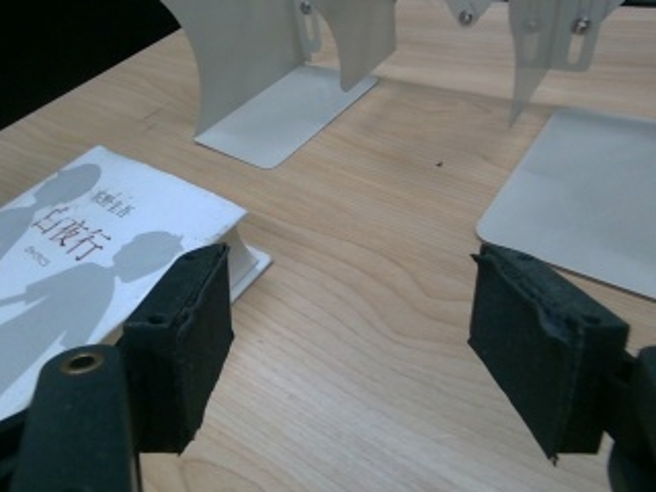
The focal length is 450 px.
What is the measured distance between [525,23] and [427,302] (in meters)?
0.164

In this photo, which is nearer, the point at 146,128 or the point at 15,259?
the point at 15,259

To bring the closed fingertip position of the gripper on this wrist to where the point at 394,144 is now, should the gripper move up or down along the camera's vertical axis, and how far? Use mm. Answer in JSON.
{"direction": "up", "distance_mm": 74}

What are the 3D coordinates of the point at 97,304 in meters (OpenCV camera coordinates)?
(-0.098, 0.025, 0.185)

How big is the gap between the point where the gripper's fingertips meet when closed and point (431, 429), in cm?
9.2

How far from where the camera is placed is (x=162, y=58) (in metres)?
0.484

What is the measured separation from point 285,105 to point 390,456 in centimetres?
27.6

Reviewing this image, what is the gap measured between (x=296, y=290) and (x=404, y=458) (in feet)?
0.313

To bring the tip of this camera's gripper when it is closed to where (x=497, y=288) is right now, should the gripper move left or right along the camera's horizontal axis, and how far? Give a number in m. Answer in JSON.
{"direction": "right", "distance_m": 0.028}

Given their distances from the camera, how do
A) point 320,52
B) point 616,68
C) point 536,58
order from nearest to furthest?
point 536,58 → point 616,68 → point 320,52

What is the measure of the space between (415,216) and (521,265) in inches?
6.44

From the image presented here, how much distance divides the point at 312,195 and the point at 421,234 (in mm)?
74

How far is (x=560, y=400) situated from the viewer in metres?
0.070

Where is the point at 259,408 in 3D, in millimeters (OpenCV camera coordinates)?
(-29, 69, 187)

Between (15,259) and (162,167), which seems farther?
(162,167)

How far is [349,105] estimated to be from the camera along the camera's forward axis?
34.2cm

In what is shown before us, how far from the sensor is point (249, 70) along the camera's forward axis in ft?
1.179

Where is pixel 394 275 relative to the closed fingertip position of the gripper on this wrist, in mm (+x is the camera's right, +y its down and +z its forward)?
(28, 8, 111)

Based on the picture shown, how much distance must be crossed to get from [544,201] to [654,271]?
0.197ft

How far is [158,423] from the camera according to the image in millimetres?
69

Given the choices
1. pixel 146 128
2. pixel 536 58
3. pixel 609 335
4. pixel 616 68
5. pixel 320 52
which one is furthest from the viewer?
pixel 320 52

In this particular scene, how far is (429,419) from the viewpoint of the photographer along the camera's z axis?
0.173 metres

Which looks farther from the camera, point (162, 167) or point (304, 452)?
point (162, 167)

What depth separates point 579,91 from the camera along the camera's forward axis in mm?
304

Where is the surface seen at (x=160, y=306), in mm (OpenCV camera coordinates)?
(-27, 10, 72)

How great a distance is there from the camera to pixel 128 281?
0.628 ft

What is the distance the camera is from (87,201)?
0.243m
